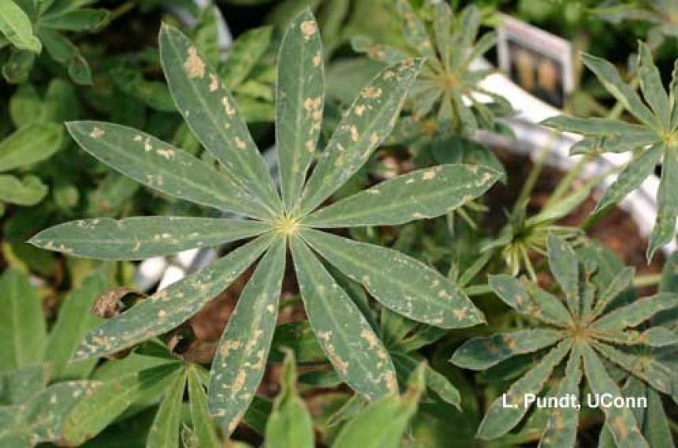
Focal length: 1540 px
Prompt: The length of the green leaf near column 143, row 235 is what? Give it in meters. Just the number.
Response: 0.066

Prompt: How wide is the green leaf near column 143, row 235, so I know how far to open the claw? Give it in meters. Just the number.
Response: 0.012

Prompt: What depth does the camera see the green leaf near column 143, row 235 at? Give it in meters. Just the number.
Response: 0.428

